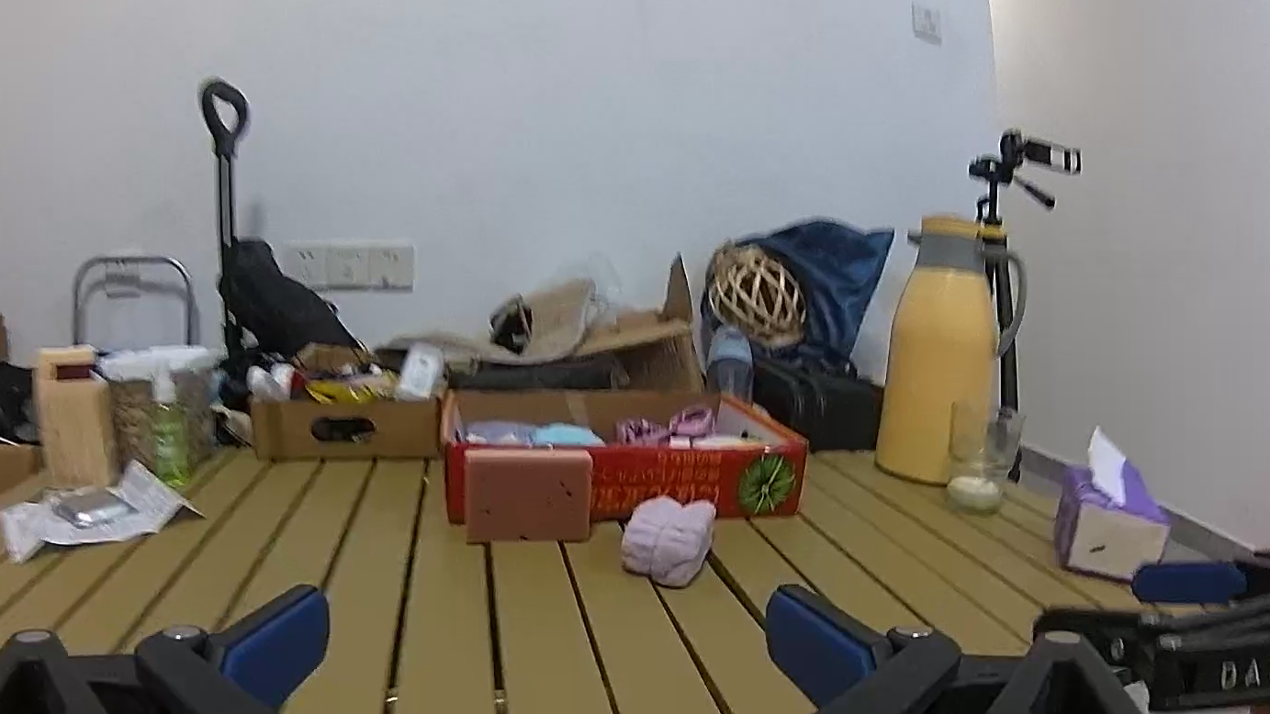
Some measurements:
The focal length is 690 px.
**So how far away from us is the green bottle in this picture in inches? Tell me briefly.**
Close to 24.2 inches.

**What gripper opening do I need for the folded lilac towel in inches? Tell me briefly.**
Maybe 2.6 inches.

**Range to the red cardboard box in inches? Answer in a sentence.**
I'd say 22.6 inches.

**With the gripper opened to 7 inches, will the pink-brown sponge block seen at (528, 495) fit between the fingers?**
Yes.

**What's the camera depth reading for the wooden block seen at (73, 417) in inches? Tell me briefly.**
Looks like 22.1 inches.

